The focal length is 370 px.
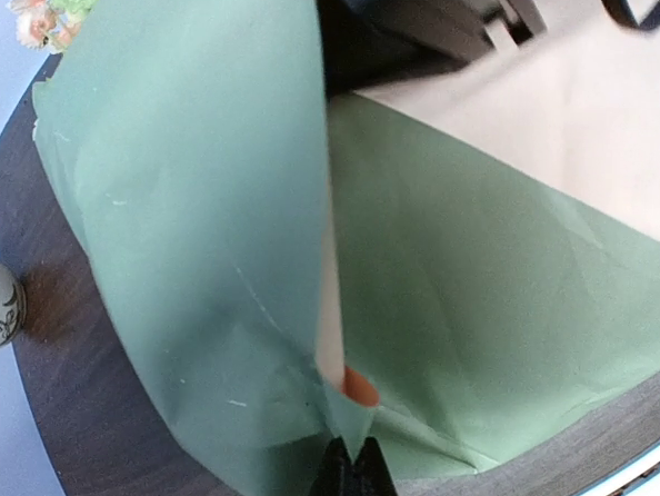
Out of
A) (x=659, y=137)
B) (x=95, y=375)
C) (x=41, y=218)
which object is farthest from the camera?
(x=41, y=218)

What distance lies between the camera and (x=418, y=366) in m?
0.183

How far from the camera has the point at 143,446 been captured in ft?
0.829

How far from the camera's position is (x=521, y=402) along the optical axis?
167 millimetres

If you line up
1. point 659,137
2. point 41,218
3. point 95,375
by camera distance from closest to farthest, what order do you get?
point 659,137, point 95,375, point 41,218

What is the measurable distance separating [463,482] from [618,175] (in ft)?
0.605

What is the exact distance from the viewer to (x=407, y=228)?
0.201 metres

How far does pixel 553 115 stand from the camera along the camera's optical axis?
6.54 inches

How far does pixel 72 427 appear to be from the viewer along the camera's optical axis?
0.973ft

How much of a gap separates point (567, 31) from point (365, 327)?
21.1 cm

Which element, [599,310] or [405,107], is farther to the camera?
[405,107]

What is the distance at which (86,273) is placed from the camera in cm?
29.4

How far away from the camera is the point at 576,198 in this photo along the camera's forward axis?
0.162 metres

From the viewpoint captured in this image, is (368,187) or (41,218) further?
(41,218)

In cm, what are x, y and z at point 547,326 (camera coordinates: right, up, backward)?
(11.2, -4.0, -16.8)

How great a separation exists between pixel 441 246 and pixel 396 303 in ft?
0.128

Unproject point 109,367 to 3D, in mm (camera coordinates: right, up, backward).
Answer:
(-191, -100, -273)

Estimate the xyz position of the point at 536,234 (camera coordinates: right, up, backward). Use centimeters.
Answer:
(10.8, 0.8, -17.6)

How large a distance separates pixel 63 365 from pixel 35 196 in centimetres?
20.8

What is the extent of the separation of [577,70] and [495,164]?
78 mm

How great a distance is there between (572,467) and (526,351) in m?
0.073

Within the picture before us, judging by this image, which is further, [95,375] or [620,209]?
[95,375]

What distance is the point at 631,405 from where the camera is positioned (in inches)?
5.38
